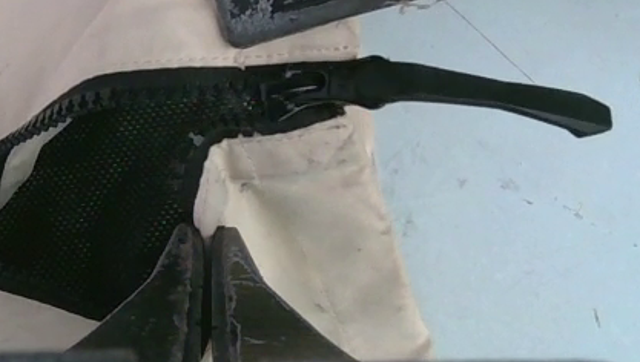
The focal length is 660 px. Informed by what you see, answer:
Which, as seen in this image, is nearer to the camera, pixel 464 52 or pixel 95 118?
pixel 95 118

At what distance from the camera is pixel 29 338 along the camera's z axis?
223mm

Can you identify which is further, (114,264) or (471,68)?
(471,68)

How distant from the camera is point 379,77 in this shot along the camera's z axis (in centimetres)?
14.3

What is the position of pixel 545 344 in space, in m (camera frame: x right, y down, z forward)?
(0.083, 0.061, 0.264)

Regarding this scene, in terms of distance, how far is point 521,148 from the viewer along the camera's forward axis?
0.271 metres

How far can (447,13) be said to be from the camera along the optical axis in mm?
277

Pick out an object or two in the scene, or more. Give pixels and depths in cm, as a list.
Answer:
- slider (292,92): 14.3 cm

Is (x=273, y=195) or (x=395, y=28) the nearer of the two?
(x=273, y=195)

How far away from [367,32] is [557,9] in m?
0.074

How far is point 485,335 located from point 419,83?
146 mm

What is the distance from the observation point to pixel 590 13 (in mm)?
276

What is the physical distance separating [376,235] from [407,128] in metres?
0.112

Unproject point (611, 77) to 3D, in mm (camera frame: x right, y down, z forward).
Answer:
(111, -40, 273)

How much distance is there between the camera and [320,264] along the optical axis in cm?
17.5

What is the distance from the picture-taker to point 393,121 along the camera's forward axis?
273 millimetres

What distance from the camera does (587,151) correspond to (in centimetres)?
27.1

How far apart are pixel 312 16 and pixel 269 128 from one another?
0.102ft
